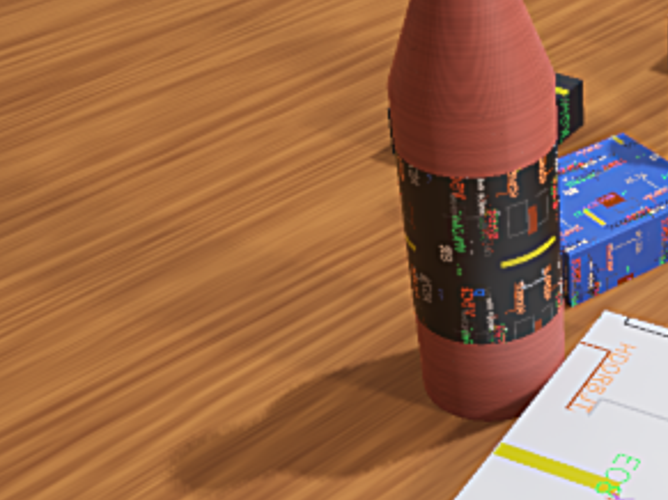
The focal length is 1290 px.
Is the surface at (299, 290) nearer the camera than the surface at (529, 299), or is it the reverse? The surface at (529, 299)
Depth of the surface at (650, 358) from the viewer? About 513 millimeters
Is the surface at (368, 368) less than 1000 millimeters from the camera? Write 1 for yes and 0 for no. 1
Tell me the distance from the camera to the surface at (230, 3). About 884 millimeters
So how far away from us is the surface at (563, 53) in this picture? About 776 millimeters
